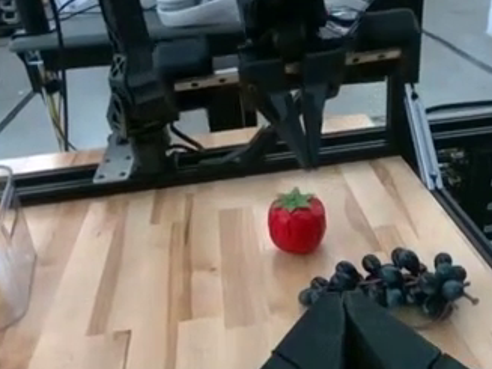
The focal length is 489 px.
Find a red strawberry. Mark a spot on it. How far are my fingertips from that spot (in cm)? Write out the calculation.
Where the fingertips would meet: at (343, 309), depth ~ 11.0 cm
Red strawberry: at (297, 224), depth ~ 50.8 cm
Ahead = object depth - fingertip depth = 50.8 - 11.0 = 39.8 cm
Right of the fingertips ~ -1.0 cm
Down from the fingertips ~ -2.0 cm
Straight-line distance = sqrt(ahead**2 + right**2 + down**2) = sqrt(39.8**2 + (-1.0)**2 + (-2.0)**2) = 39.9 cm
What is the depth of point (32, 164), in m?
0.766
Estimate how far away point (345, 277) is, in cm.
45.3
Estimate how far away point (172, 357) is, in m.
0.428
